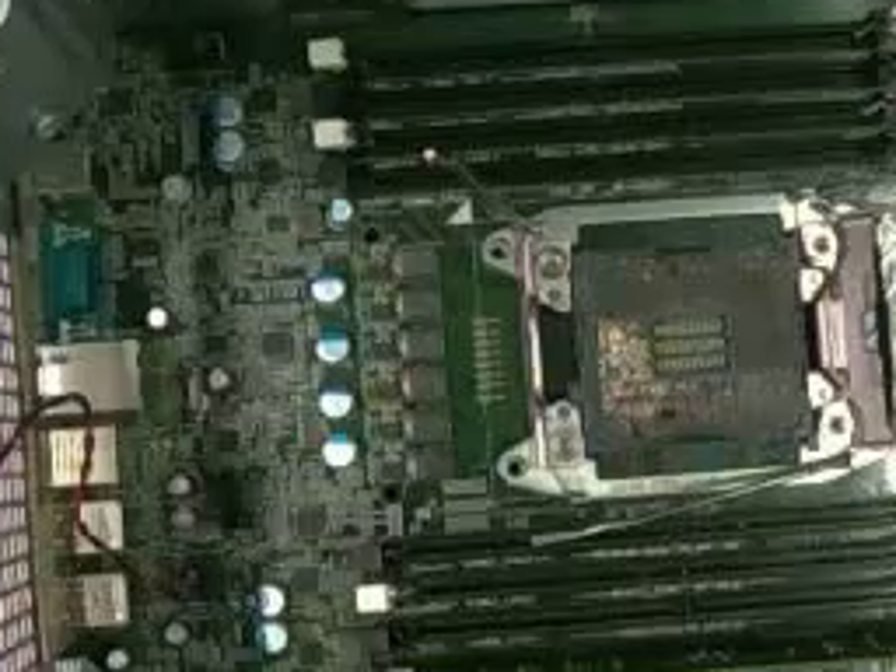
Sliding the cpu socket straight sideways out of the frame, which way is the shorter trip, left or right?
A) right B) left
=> A) right
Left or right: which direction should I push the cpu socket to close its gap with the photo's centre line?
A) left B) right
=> A) left
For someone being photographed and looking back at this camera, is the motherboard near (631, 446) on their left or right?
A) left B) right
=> A) left
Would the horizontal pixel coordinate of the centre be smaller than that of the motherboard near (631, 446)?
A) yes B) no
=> A) yes
